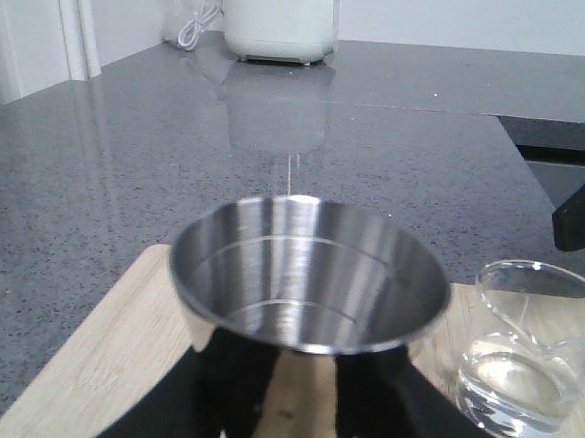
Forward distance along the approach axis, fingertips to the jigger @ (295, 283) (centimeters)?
Around 0.6 cm to go.

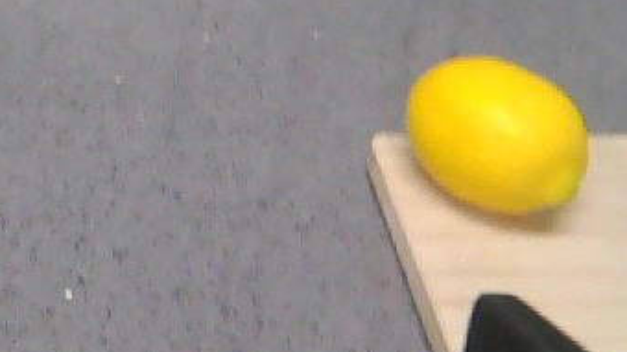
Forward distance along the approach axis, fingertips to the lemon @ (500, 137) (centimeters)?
Around 25.5 cm to go.

